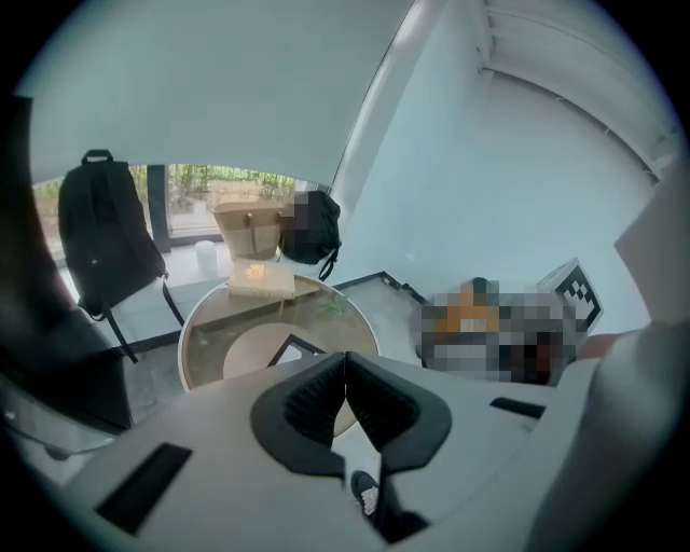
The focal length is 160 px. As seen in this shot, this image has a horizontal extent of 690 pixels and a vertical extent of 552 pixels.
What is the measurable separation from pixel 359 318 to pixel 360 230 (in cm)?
68.7

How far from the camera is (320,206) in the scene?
29.54 inches

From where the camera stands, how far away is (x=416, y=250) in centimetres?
176.4

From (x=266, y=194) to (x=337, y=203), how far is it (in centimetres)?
49.4

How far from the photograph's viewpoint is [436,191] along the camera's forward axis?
58.72 inches

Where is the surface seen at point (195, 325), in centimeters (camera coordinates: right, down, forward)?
(-43.4, 15.0, 37.1)

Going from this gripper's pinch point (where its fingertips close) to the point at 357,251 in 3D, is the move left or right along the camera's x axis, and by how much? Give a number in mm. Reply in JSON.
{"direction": "right", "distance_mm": 98}

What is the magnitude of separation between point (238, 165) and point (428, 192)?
63.86 inches

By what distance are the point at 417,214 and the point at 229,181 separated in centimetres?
167.2

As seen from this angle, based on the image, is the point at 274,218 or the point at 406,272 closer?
the point at 274,218

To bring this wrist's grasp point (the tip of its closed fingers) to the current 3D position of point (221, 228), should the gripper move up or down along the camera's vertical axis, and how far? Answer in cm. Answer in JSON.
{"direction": "up", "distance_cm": 24.7}

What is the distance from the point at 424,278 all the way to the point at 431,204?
839 mm

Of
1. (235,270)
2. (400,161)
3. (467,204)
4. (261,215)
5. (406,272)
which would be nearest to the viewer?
(235,270)

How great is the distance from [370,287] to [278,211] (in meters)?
1.295

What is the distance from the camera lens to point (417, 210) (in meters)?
1.533

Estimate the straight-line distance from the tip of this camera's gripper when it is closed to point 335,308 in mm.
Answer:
515

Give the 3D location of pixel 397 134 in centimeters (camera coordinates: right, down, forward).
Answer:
(30.8, -80.9, 74.9)

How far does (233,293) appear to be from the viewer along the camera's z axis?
0.480m

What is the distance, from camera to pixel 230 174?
0.769m

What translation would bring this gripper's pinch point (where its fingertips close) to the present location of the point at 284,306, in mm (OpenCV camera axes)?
(-221, 63, 448)

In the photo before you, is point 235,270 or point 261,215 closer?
point 235,270

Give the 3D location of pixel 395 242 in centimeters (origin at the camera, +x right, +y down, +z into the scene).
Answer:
(53.6, -33.7, 165.4)

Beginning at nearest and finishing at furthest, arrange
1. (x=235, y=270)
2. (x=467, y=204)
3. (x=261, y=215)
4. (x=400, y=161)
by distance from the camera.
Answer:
(x=235, y=270)
(x=261, y=215)
(x=400, y=161)
(x=467, y=204)

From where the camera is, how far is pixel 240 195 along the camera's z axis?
89.9cm

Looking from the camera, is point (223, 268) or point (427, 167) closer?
point (223, 268)

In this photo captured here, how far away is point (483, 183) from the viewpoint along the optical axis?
3.945 ft

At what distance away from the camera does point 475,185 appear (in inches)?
49.29
